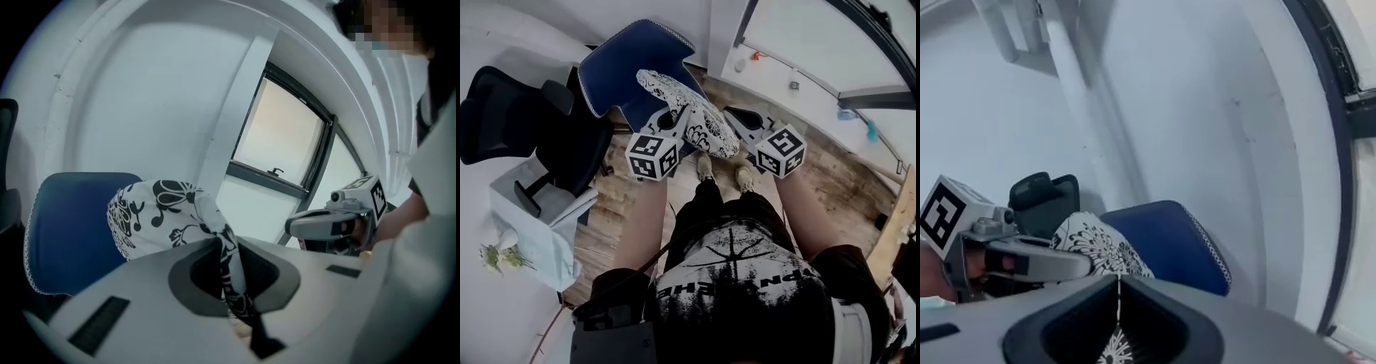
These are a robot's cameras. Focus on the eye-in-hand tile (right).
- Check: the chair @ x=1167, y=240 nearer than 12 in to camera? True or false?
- False.
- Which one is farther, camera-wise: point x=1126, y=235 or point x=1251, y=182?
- Point x=1126, y=235.
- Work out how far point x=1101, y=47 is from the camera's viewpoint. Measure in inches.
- ~30.9 in.
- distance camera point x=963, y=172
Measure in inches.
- ~34.7 in.
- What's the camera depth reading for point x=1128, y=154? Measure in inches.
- ~41.2 in.
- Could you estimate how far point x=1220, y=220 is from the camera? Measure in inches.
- ~20.5 in.
